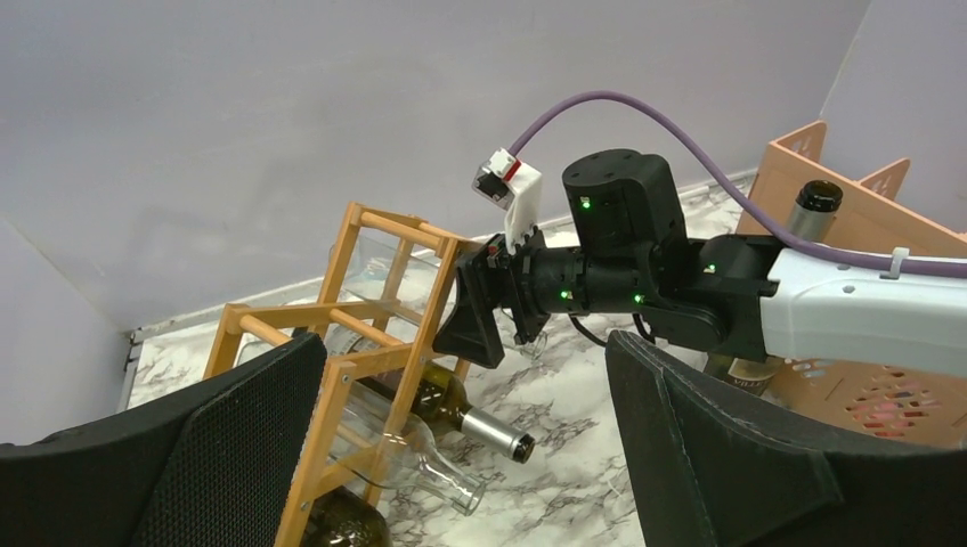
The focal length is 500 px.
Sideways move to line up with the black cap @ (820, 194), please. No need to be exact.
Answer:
Right: 26 cm
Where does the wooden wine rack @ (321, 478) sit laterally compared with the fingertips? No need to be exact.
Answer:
Left: 12 cm
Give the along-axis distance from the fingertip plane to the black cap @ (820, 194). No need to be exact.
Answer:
20 cm
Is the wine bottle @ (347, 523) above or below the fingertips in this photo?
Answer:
Below
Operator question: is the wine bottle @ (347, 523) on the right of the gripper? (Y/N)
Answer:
N
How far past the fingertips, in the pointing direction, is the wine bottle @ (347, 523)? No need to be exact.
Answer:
3 cm
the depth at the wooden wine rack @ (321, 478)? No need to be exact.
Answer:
38 cm
